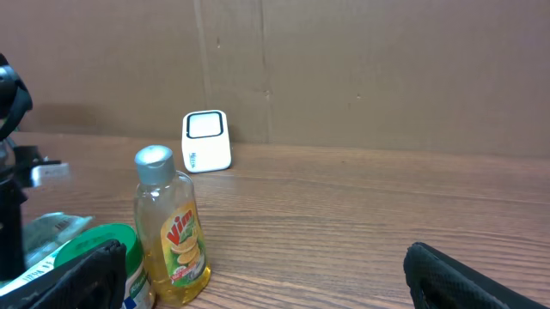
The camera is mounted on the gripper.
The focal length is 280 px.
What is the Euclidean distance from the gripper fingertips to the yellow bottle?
0.182 m

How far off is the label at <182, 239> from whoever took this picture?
0.261 m

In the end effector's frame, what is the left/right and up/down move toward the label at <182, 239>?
left: 0.085 m / down: 0.110 m

